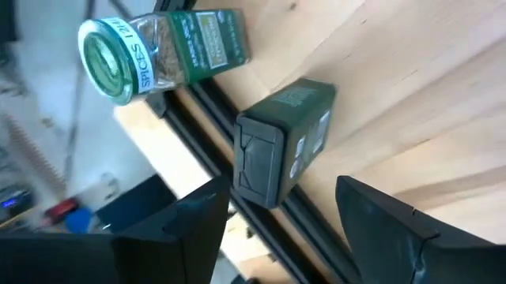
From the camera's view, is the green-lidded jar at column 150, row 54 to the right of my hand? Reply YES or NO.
NO.

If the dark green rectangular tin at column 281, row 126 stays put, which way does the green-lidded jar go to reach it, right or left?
right

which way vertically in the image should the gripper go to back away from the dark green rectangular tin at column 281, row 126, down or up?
down

